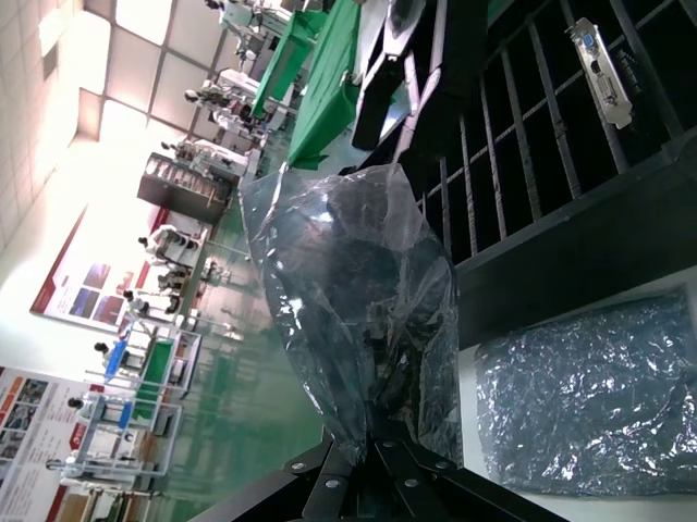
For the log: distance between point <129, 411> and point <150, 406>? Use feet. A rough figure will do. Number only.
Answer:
1
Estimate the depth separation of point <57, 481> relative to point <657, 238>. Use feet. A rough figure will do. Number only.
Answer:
17
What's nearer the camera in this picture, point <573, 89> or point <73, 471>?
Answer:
point <573, 89>
